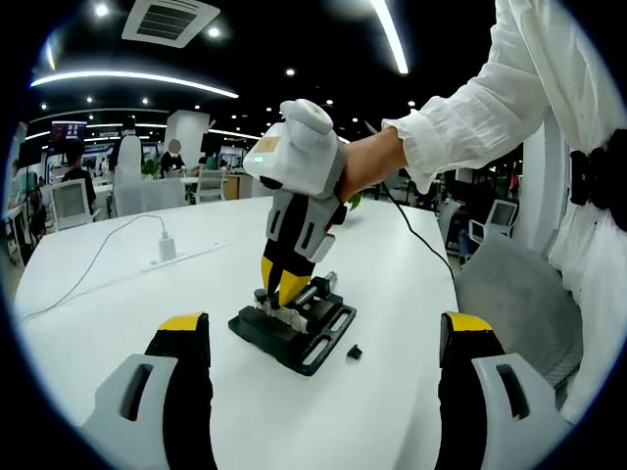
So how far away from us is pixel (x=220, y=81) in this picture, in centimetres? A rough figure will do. About 313cm.
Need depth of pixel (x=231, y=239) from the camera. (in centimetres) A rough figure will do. 58cm from the camera.
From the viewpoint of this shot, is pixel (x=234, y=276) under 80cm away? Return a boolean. True
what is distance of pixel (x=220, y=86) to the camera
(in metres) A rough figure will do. It's 3.28m away.
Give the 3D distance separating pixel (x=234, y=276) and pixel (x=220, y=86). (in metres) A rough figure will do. It comes to 4.71m.
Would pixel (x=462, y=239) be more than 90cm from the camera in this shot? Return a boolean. True
